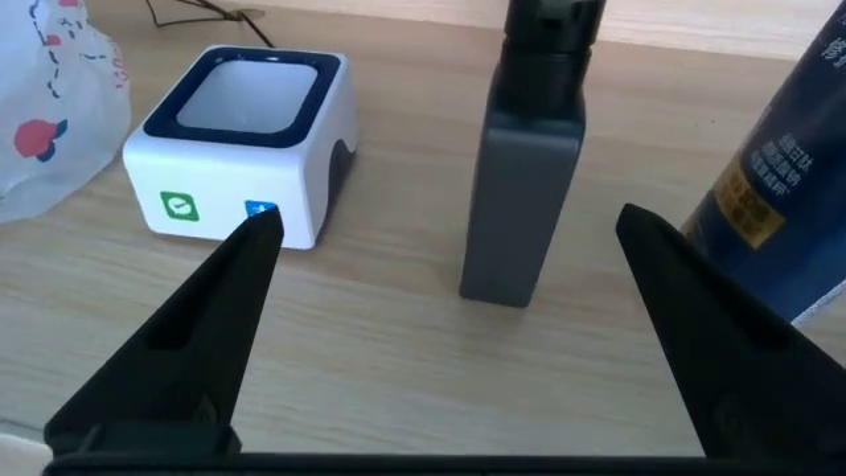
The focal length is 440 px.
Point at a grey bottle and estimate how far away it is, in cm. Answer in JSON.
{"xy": [529, 171], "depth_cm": 15.2}
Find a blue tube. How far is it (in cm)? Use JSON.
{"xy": [780, 197], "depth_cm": 14.9}
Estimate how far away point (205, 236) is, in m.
0.230
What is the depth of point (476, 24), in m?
0.478
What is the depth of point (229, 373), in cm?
8.5
